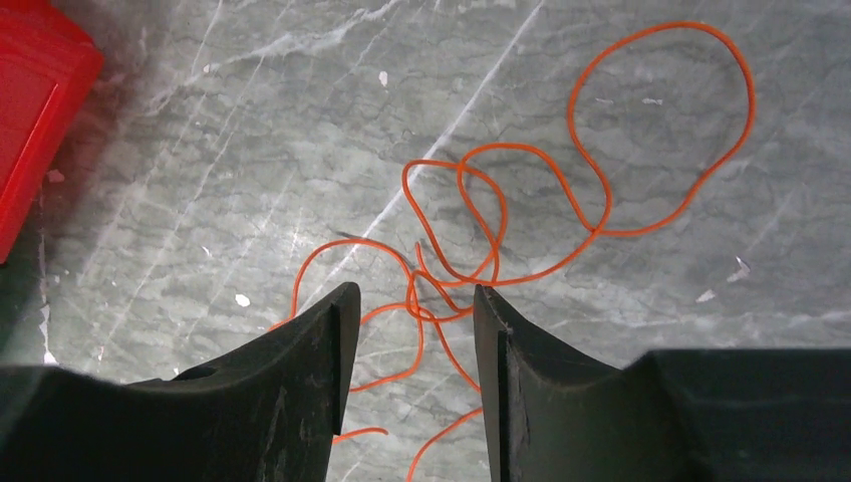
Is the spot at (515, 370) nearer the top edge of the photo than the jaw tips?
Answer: nope
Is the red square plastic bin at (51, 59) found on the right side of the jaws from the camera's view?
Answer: nope
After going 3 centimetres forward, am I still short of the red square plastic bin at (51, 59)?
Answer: yep
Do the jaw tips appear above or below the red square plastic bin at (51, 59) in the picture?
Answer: below
